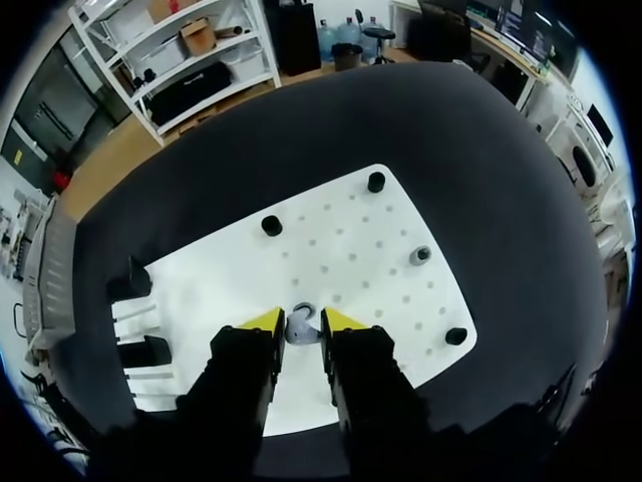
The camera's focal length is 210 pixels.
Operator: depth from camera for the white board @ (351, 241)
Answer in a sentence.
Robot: In this image, the depth of the white board @ (351, 241) is roughly 139 mm.
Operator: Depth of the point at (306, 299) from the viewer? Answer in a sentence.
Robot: From where the picture was taken, the point at (306, 299) is about 128 mm away.
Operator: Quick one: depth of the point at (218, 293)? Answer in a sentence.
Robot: The distance between the lens and the point at (218, 293) is 136 mm.
